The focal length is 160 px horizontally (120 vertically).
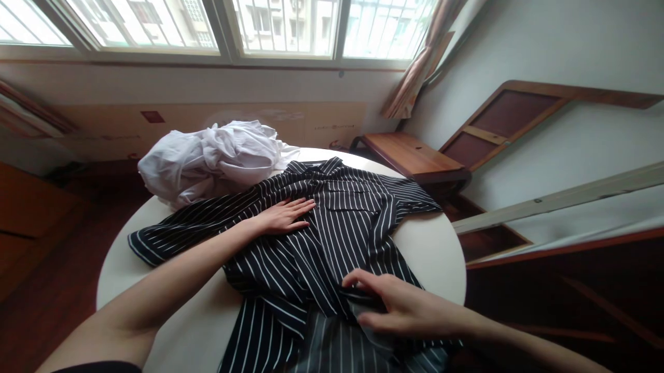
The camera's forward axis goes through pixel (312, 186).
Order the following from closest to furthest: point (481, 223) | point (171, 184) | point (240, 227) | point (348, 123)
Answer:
point (240, 227)
point (171, 184)
point (481, 223)
point (348, 123)

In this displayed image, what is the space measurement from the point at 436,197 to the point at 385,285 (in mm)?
1412

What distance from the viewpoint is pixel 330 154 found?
66.3 cm

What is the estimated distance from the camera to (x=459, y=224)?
0.90 metres

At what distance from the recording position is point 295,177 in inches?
19.82

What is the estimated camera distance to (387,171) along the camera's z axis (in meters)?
0.57

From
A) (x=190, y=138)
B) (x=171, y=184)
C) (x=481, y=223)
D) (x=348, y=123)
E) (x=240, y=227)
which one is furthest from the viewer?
(x=348, y=123)

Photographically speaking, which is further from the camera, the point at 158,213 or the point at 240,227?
the point at 158,213

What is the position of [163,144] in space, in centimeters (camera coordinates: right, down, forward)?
(-37.8, -14.1, 41.7)

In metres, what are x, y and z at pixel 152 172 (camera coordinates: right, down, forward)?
(-0.366, -0.043, 0.375)

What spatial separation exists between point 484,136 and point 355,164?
3.416 feet

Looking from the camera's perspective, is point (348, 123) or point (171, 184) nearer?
point (171, 184)

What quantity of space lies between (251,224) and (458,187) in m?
1.43

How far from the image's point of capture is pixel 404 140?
132.3 centimetres

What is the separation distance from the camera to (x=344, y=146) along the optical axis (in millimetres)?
1674

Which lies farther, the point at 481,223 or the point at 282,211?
the point at 481,223

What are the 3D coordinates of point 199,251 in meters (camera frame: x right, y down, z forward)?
(-0.179, 0.136, 0.261)

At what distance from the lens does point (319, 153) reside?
669mm

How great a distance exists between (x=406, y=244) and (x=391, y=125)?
1.72 meters

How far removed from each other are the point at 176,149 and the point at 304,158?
0.38 meters

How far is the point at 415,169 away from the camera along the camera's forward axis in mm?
1024

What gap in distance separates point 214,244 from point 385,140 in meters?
1.41

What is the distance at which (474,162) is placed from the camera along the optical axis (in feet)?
3.43
